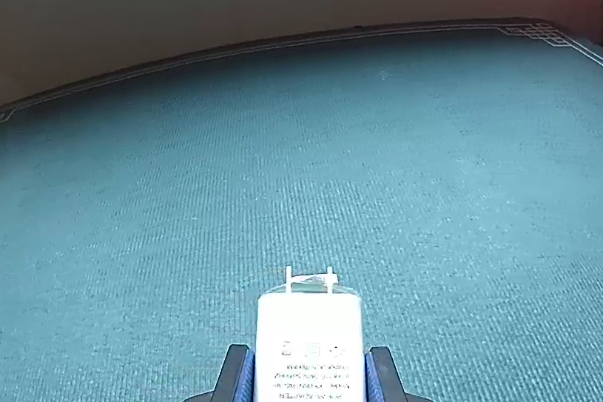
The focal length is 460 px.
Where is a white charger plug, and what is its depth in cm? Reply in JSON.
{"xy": [309, 376], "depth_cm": 11.1}
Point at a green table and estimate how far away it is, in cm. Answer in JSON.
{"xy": [157, 220], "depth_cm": 24.4}
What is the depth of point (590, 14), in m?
0.478
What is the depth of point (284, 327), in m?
0.119
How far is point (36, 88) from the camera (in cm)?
42.9
